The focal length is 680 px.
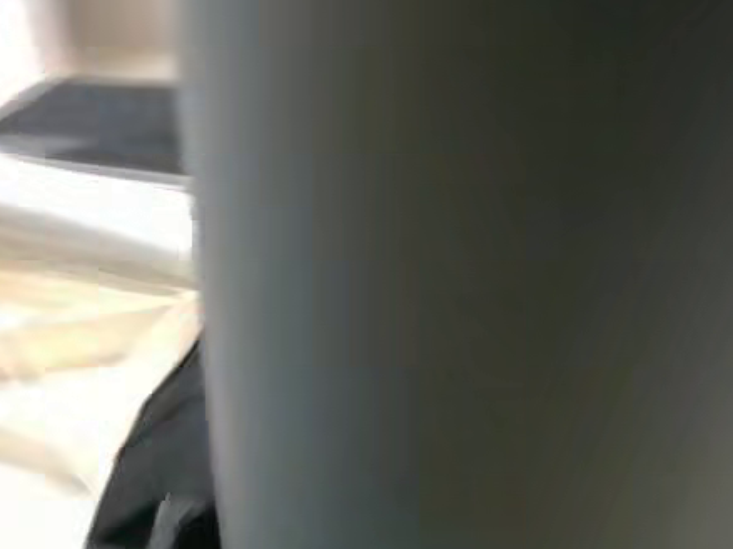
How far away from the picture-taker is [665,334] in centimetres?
4.8

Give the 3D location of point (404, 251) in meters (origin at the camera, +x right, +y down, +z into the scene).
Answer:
(0.002, -0.002, 0.046)

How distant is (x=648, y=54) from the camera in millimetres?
38

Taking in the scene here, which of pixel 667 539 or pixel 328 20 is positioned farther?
pixel 667 539

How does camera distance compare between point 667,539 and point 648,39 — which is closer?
point 648,39

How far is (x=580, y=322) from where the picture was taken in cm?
4.7

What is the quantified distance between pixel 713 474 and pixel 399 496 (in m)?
0.025

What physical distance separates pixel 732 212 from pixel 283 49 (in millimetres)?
30

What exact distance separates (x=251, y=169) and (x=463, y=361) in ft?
0.067

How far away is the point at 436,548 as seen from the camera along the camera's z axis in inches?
2.41

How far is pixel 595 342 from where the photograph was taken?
48 millimetres

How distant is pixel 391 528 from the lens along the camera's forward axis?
0.061 metres

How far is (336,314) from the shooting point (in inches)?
1.97

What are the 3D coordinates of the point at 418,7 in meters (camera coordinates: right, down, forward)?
(0.003, -0.015, 0.038)

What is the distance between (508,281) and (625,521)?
26mm

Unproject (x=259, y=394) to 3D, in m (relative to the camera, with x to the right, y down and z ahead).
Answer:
(-0.009, 0.010, 0.058)

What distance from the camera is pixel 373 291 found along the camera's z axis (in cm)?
4.8

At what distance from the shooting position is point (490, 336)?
0.160 ft

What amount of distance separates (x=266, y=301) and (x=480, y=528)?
2.7 cm

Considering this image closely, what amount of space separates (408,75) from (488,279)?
1.5 cm
